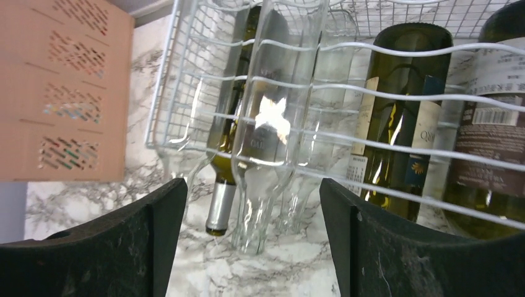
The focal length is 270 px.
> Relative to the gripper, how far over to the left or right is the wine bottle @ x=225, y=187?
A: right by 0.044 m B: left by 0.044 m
B: left by 0.044 m
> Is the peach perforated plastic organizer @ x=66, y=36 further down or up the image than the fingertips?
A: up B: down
A: up
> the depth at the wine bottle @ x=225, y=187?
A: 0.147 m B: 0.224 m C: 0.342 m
C: 0.342 m
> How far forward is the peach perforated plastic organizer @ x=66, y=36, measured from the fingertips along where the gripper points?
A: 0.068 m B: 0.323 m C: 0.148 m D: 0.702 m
B: 0.323 m
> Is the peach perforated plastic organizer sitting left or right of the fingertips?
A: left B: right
A: left
